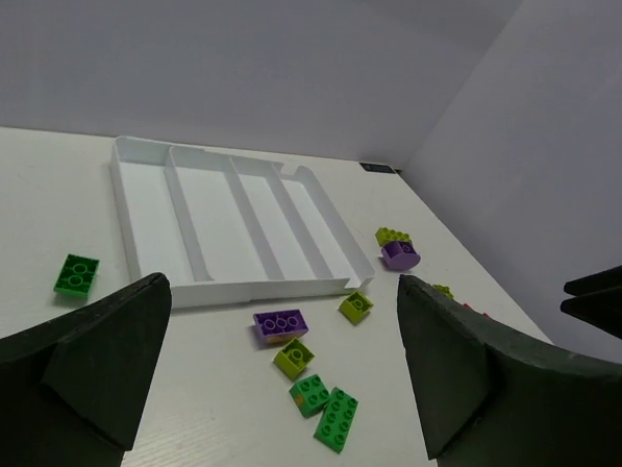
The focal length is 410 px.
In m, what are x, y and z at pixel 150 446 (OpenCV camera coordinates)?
(-0.138, 0.184, 0.343)

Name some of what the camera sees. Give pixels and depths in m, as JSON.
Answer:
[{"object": "yellow-green brick", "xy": [295, 357], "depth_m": 0.467}, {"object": "lone green brick", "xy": [76, 274], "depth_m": 0.407}, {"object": "purple brick", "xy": [281, 323], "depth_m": 0.485}]

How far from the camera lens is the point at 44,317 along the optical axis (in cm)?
38.0

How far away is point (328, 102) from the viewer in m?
0.792

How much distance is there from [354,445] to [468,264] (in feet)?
1.700

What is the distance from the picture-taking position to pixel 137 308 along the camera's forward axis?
11.8 cm

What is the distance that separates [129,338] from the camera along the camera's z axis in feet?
0.367

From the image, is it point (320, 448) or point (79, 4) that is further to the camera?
point (79, 4)

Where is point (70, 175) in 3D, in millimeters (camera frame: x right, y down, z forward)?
(-318, -76, 526)

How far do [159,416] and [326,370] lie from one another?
0.199 meters

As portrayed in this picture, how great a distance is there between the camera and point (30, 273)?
40.6 centimetres

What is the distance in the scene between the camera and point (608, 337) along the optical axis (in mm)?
743

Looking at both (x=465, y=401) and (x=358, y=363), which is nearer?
(x=465, y=401)

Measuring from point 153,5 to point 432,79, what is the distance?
0.592m

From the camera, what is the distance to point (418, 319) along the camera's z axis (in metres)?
0.122

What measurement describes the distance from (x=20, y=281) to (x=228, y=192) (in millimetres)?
321

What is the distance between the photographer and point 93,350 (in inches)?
3.63

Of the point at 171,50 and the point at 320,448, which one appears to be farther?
the point at 171,50
